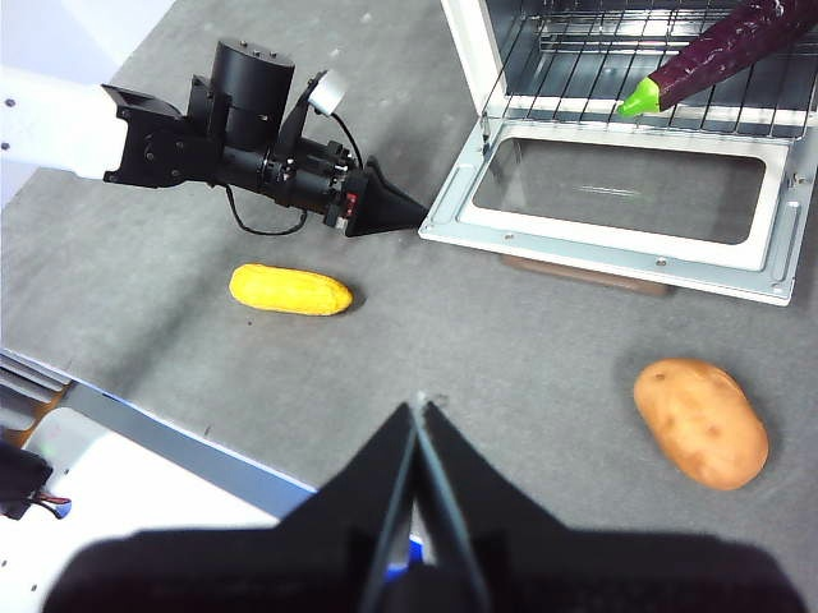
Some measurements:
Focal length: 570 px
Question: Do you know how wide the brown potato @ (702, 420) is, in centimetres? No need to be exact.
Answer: Roughly 6cm.

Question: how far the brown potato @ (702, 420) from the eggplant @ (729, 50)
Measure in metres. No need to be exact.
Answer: Roughly 0.27m.

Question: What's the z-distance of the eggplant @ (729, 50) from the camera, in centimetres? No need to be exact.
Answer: Roughly 43cm.

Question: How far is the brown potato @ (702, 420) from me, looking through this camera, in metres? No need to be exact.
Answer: Roughly 0.36m.

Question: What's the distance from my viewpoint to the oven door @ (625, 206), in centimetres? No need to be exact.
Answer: Roughly 52cm.

